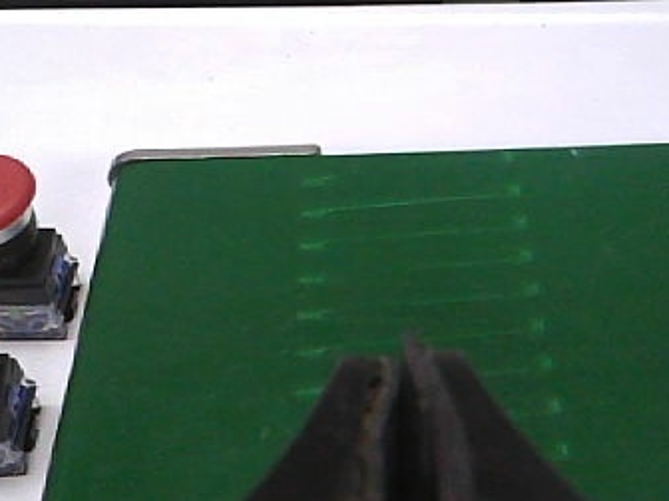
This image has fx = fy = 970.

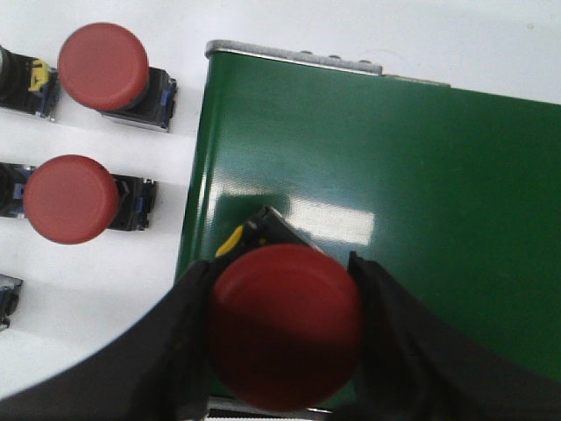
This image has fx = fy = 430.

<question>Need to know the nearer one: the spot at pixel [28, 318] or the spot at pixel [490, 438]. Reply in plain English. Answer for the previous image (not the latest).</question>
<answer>The spot at pixel [490, 438] is in front.</answer>
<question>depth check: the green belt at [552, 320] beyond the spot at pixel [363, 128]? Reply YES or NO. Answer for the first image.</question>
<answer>NO.</answer>
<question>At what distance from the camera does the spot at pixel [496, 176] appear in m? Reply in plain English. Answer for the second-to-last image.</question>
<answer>0.356 m, roughly.</answer>
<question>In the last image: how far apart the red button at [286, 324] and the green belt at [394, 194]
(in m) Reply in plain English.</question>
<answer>~0.110 m</answer>
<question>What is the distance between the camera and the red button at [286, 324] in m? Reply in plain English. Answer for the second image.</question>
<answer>Maybe 0.100 m.</answer>
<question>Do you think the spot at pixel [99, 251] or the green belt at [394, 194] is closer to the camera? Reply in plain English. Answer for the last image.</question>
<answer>Should be the green belt at [394, 194].</answer>
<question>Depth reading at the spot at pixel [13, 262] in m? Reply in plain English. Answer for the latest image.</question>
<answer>Approximately 0.250 m.</answer>
